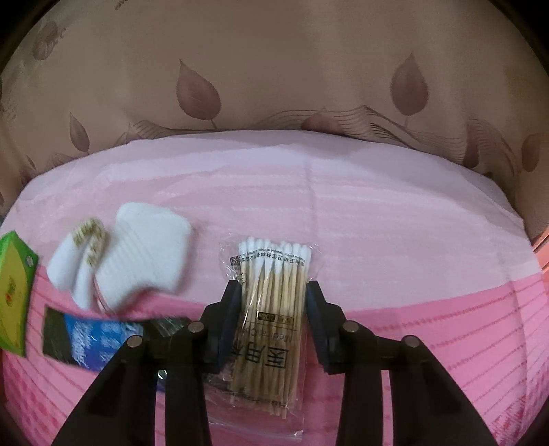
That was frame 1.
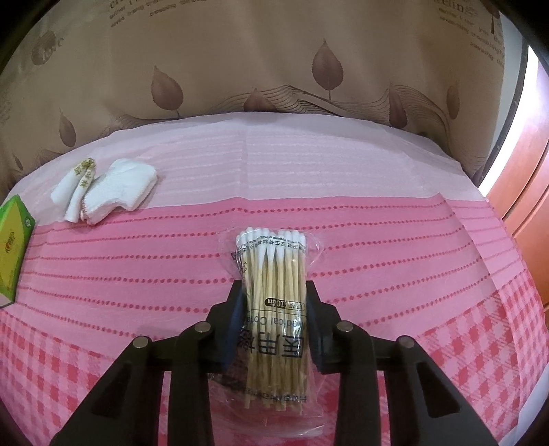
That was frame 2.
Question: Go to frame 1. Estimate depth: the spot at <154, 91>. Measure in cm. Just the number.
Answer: 18.6

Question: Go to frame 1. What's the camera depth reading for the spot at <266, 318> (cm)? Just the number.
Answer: 9.8

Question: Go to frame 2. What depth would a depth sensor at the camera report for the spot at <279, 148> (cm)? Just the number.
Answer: 23.6

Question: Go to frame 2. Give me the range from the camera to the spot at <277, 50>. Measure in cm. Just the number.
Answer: 21.8

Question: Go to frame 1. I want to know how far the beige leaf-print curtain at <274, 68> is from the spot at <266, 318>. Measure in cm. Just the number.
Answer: 20.7

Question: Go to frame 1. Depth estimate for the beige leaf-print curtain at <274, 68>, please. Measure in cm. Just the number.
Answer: 15.7

